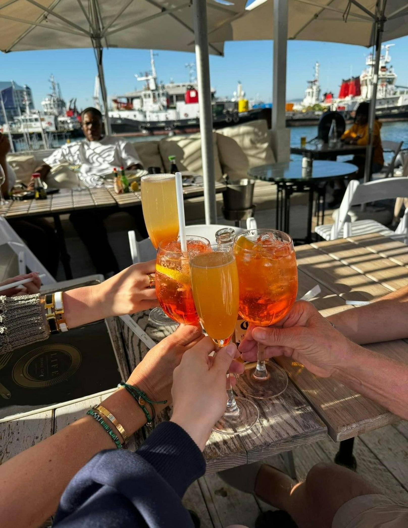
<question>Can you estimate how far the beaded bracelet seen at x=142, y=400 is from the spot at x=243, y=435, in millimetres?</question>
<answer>Just about 118 millimetres.</answer>
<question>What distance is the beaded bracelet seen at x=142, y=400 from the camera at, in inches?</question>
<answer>Roughly 20 inches from the viewpoint.</answer>
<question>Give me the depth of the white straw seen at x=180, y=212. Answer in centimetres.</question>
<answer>About 53 centimetres from the camera.</answer>
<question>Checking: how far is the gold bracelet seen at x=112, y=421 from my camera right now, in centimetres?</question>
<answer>Estimated at 49 centimetres.</answer>
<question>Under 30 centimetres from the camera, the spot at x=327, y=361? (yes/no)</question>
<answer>No</answer>
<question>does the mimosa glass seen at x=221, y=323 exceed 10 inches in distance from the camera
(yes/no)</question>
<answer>Yes</answer>
